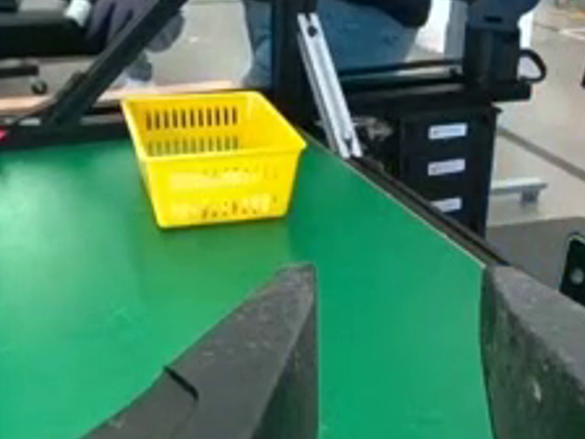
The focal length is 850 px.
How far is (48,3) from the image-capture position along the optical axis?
1.17 m

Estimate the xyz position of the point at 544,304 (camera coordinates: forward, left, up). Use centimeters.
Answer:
(9.3, -2.8, -0.9)

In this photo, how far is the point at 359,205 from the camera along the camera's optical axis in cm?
64.8

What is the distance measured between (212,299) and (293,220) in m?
0.13

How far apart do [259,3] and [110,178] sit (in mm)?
301

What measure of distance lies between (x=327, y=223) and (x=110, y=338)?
206 millimetres

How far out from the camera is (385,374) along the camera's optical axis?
42.2cm

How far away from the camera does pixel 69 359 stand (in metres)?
0.44

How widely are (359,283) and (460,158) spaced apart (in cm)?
47.3

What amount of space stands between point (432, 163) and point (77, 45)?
0.50 metres

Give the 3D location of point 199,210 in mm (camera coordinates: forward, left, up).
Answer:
(613, 66, 8)

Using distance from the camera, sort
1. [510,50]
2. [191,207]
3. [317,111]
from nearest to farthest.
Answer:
[191,207]
[317,111]
[510,50]

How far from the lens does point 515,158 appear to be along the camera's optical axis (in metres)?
3.24

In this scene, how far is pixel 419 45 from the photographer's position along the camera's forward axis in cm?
98.7

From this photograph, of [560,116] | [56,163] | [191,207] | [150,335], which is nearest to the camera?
[150,335]

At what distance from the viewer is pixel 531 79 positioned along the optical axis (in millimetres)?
940

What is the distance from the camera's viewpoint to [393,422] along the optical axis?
38.5 cm

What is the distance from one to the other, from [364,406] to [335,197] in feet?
0.94

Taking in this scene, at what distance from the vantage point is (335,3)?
2.941 ft

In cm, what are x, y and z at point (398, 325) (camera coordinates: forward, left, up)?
(46.5, -5.8, -5.7)

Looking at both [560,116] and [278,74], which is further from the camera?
[560,116]

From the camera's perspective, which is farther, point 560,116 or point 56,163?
point 560,116

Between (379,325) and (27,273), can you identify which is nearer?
(379,325)
